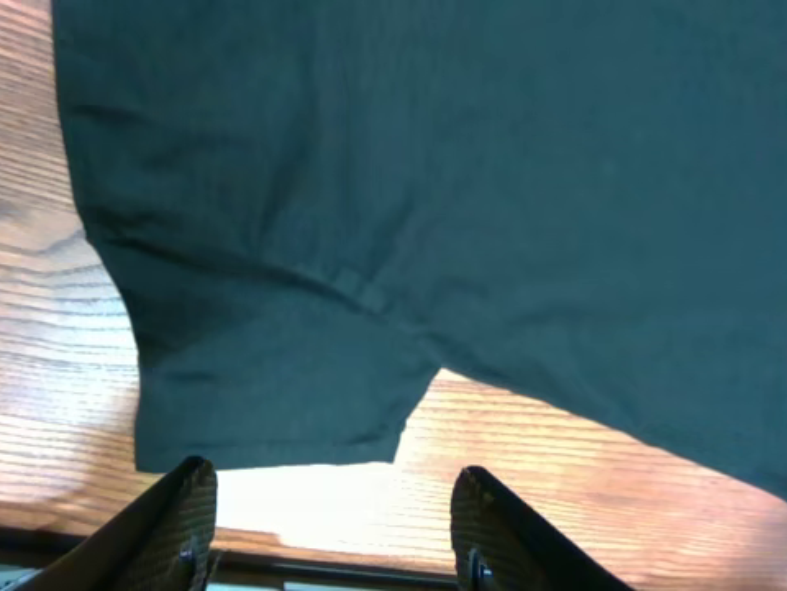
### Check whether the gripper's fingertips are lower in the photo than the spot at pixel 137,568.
No.

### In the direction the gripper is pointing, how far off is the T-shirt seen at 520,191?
Around 200 mm to go.

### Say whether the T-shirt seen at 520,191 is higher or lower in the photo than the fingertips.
The T-shirt seen at 520,191 is higher in the photo.

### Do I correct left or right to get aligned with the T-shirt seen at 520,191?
Going by the photo, right.

